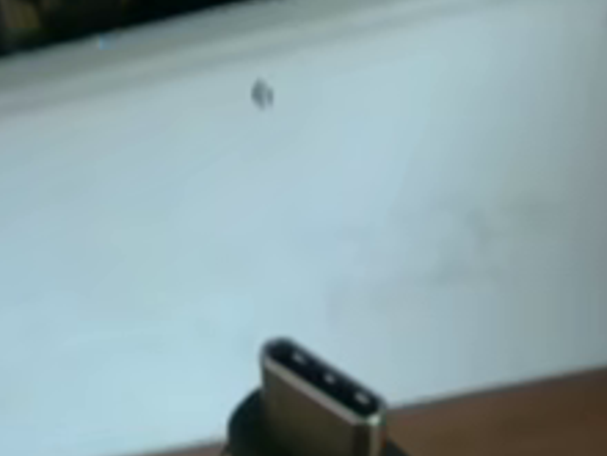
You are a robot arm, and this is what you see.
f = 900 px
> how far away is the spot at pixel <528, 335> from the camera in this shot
approximately 0.828 m
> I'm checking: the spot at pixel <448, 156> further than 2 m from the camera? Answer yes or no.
no
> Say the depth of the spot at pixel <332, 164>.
approximately 0.752 m
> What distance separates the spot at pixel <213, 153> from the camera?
approximately 0.748 m
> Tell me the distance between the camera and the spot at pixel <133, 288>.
approximately 0.805 m
